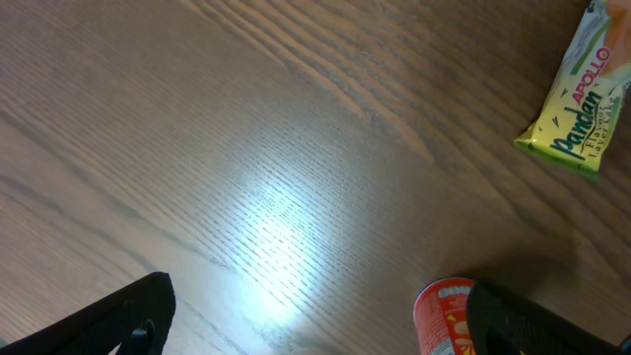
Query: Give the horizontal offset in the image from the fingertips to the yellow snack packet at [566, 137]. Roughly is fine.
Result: Right: 16 cm
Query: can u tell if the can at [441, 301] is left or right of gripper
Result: Right
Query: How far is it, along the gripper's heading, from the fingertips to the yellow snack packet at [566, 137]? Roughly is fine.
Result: 13 cm
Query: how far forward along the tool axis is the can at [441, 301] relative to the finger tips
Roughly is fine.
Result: 10 cm
